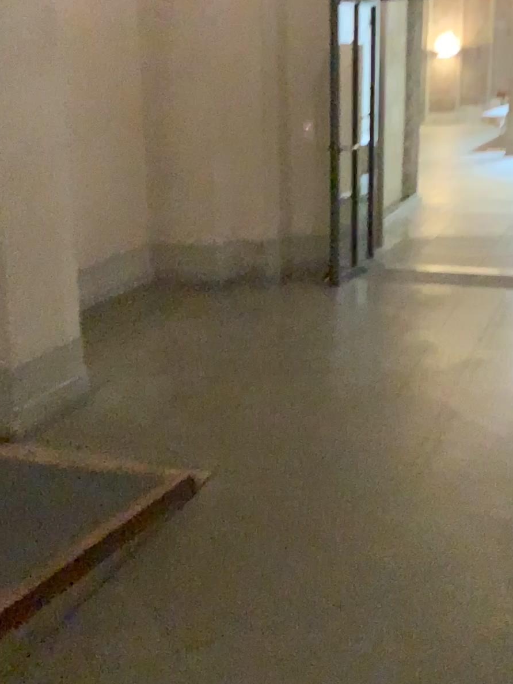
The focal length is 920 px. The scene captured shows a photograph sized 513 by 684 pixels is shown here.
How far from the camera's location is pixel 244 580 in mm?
2951

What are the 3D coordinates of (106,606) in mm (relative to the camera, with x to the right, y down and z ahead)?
(-454, 804, 2823)

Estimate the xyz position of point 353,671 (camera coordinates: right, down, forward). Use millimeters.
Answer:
(261, 888, 2500)

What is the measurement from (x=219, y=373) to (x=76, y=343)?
31.5 inches

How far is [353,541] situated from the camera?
3.17 metres

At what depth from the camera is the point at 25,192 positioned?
13.1ft

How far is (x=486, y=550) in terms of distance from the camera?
10.2ft

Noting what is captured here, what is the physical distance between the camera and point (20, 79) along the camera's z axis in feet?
12.7

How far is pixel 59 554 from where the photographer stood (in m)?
2.84

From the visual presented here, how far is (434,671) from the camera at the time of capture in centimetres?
249

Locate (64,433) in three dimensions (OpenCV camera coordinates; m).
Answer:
(-0.87, 0.41, 4.17)

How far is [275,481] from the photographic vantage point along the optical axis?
3656mm

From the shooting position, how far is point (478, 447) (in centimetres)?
395
